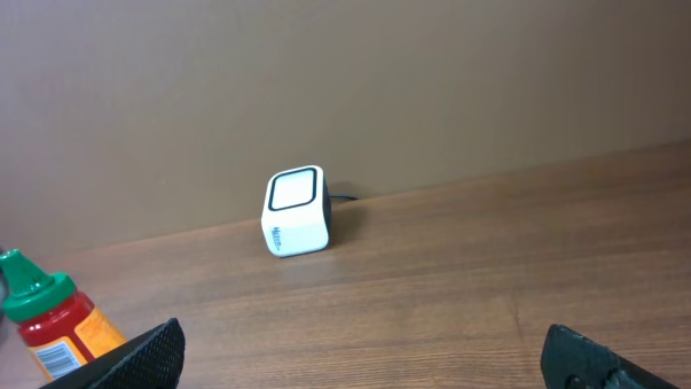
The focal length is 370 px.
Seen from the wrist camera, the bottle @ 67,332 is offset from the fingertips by 8 inches left.
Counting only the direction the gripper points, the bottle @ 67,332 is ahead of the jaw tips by 5 inches.
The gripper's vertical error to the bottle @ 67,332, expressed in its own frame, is 5 inches down.
